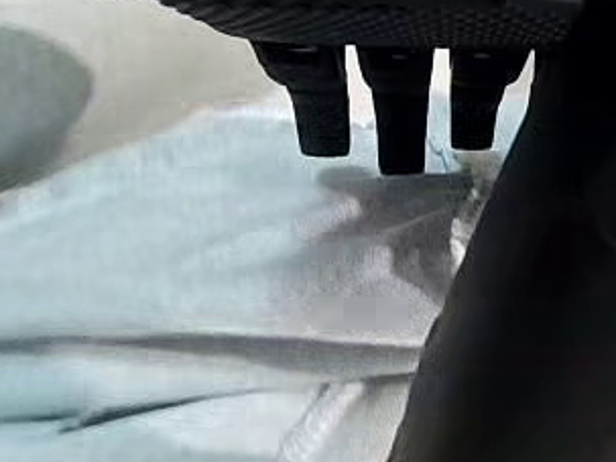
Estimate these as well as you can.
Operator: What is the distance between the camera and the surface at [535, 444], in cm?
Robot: Approx. 7.6 centimeters.
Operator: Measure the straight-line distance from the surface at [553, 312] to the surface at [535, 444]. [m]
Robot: Approx. 0.019 meters.
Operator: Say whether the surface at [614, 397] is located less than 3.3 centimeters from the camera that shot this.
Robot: Nope.
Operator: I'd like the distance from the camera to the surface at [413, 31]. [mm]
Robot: Approx. 77 millimeters.
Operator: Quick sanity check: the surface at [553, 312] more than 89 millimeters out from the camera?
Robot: Nope.
